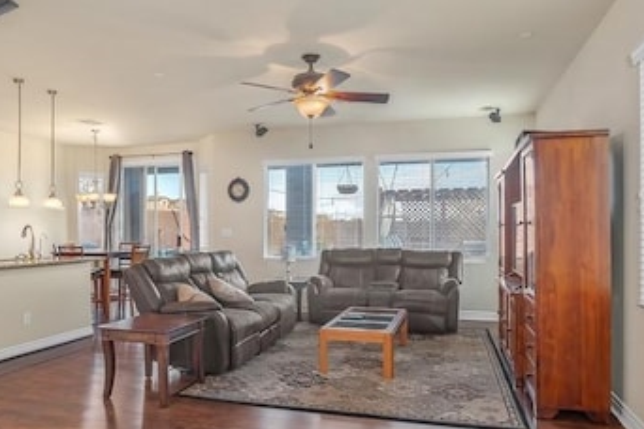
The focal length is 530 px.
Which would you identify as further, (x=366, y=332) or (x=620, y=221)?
(x=366, y=332)

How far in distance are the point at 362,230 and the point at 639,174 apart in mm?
4837

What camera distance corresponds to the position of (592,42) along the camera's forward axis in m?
4.34

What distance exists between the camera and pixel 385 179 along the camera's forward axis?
7.89 meters

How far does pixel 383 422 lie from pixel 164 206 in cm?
701

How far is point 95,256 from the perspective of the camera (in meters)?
7.22

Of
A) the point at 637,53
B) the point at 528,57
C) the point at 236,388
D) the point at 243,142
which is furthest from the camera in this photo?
the point at 243,142

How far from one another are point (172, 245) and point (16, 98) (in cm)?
401

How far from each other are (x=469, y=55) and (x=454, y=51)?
20 centimetres

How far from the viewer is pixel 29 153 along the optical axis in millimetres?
8513

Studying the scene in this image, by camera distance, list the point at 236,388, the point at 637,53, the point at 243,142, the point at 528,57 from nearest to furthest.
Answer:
the point at 637,53
the point at 236,388
the point at 528,57
the point at 243,142

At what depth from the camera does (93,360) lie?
4946 mm

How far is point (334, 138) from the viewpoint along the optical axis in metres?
8.01

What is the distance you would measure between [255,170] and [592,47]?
5136mm

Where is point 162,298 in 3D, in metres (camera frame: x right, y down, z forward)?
(-1.43, 0.75, 4.62)

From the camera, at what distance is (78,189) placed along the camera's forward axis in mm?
9479

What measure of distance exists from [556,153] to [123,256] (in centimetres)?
703

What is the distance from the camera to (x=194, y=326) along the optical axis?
163 inches

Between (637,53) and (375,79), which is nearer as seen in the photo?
(637,53)

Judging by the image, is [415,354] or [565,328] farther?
[415,354]

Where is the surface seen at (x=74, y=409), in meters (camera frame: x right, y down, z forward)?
(-1.76, 1.38, 3.63)

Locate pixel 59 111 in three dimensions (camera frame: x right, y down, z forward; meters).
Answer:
(-3.44, -1.33, 6.72)

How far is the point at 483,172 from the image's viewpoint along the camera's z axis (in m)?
7.58
